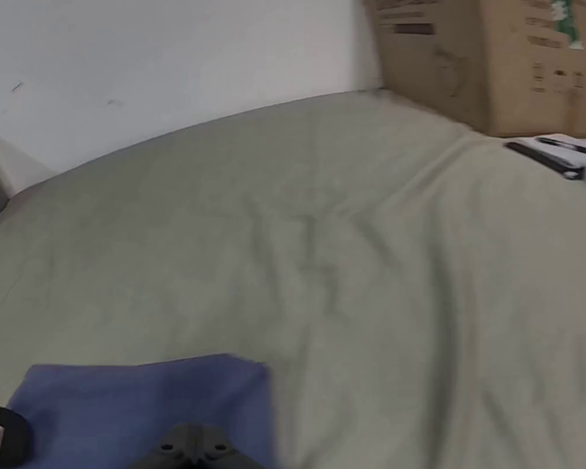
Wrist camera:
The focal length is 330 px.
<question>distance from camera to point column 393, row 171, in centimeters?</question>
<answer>The depth is 51 cm.</answer>
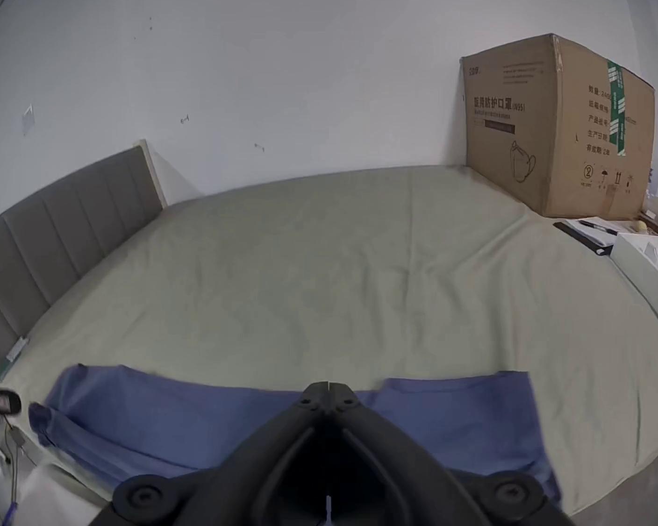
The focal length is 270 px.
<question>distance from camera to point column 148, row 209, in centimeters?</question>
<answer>The depth is 107 cm.</answer>
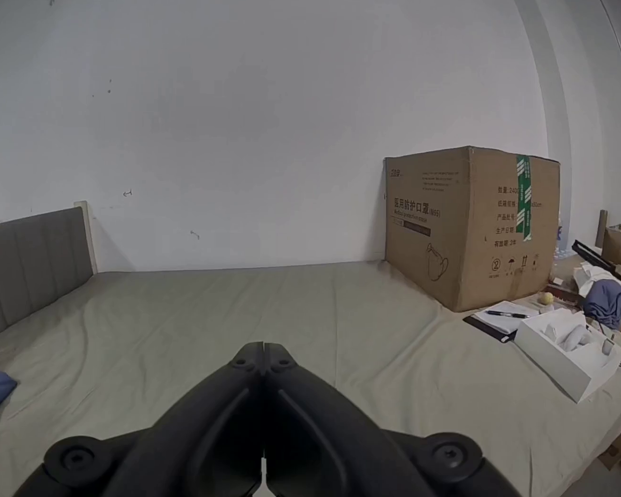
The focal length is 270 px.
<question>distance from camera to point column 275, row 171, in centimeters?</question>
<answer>The depth is 118 cm.</answer>
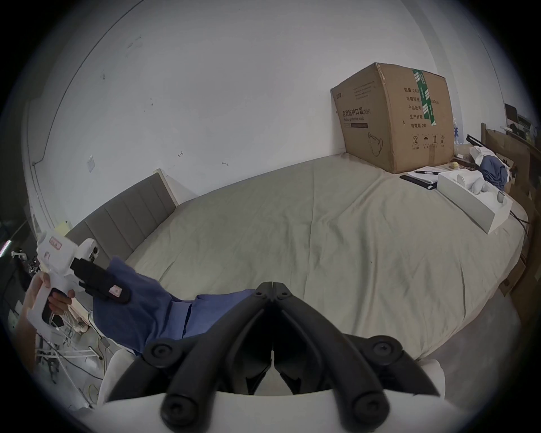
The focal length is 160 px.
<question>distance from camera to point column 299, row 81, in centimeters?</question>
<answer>The depth is 85 cm.</answer>
